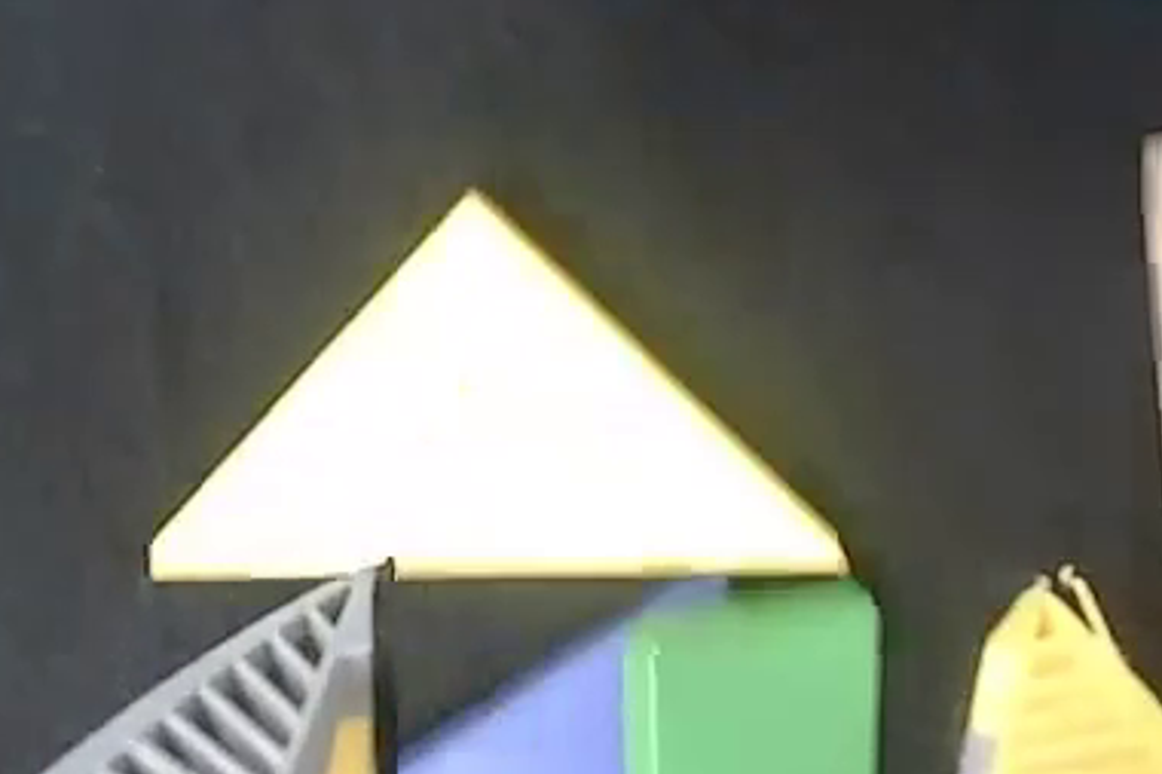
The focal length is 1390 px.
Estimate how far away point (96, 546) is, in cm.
19.0
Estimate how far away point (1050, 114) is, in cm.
16.5
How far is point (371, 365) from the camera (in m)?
0.18
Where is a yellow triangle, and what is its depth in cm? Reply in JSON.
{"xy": [478, 432], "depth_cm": 18.2}
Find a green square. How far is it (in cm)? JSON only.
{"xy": [756, 686], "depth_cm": 17.9}
